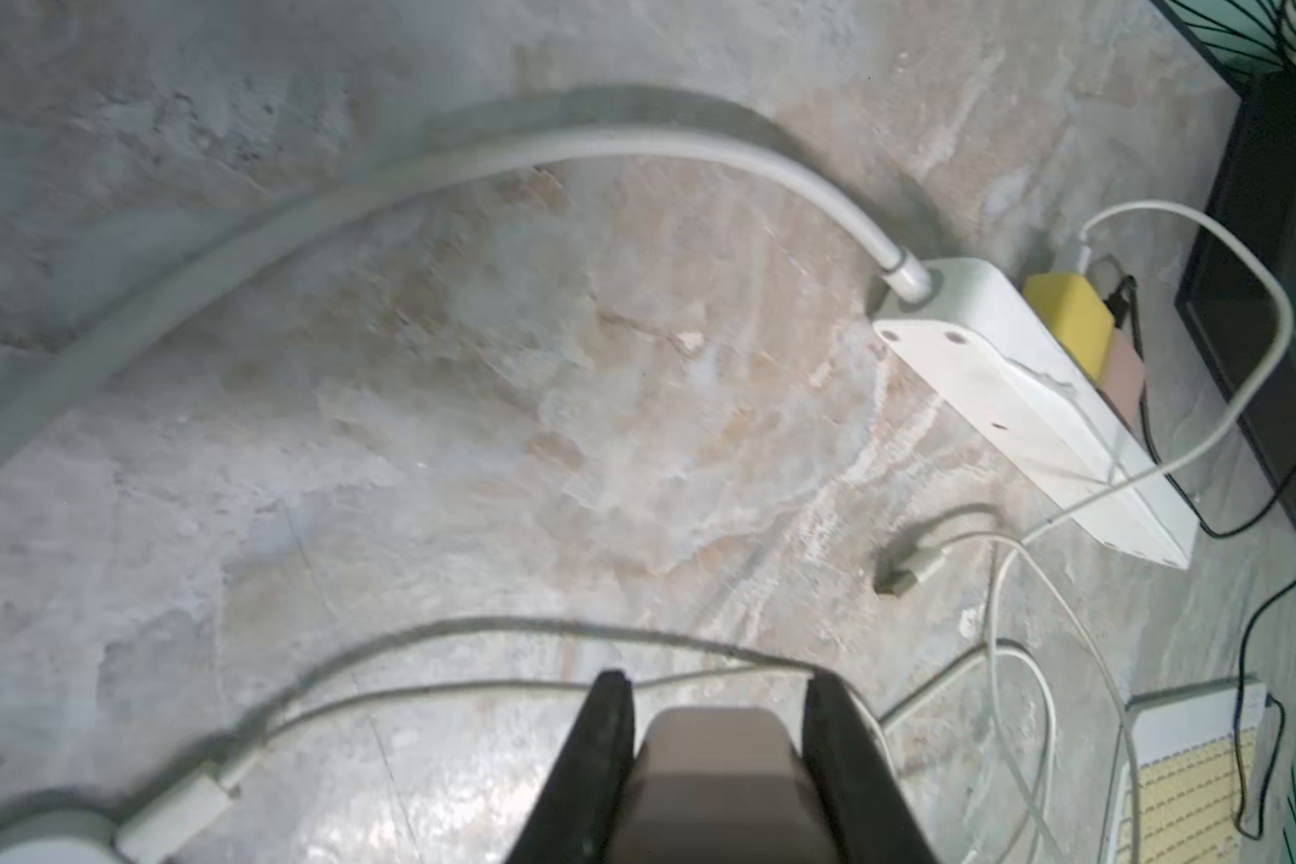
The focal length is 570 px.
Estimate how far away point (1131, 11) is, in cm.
29.8
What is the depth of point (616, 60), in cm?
15.9
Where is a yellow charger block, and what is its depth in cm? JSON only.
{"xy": [1060, 296], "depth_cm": 24.2}
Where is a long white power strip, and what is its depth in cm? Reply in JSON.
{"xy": [970, 339], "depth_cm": 18.8}
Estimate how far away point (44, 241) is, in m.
0.107
